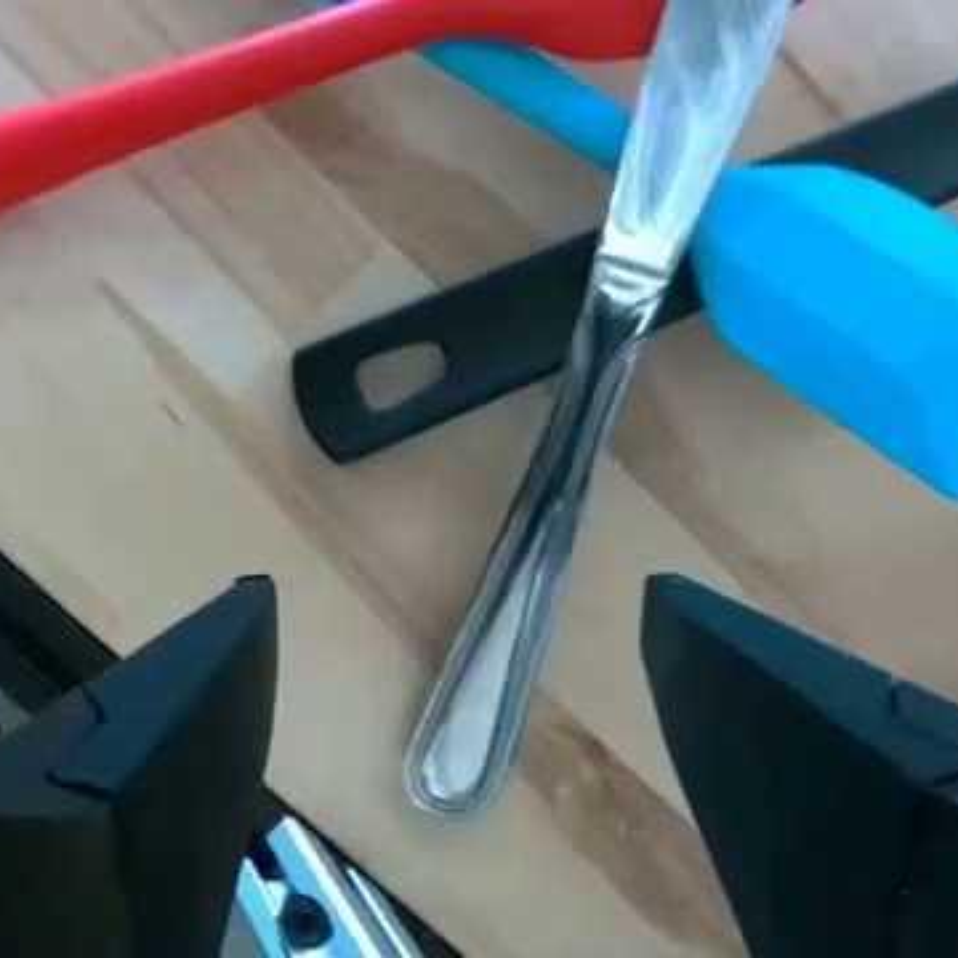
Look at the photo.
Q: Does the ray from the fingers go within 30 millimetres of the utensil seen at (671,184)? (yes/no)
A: no
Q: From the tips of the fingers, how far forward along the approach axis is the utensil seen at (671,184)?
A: 56 millimetres
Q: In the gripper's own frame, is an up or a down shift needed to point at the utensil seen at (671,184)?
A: up
